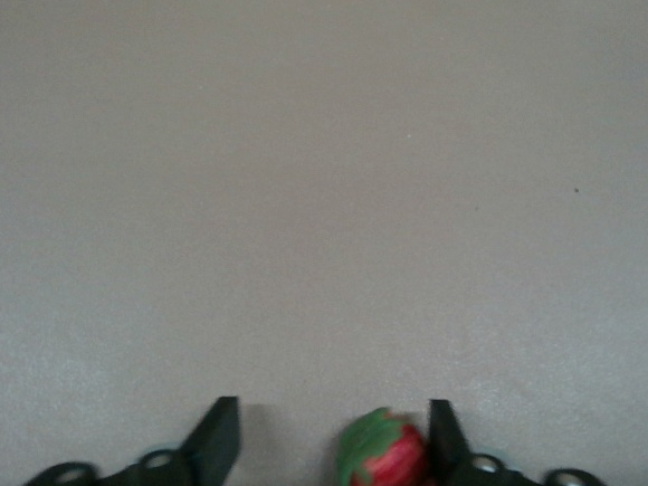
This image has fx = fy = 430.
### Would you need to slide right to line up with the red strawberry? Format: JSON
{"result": true}

